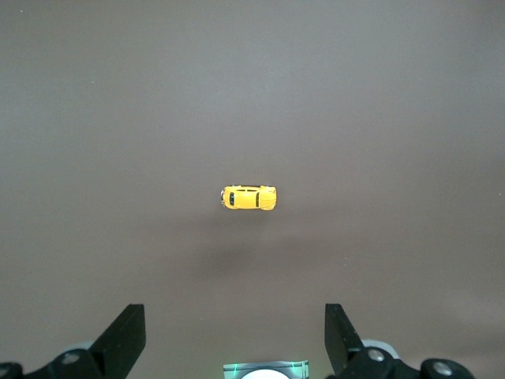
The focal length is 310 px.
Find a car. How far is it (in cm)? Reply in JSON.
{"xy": [248, 197], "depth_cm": 59.3}
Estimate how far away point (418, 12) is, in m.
0.558
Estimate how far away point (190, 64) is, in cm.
57.8
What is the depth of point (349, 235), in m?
0.639
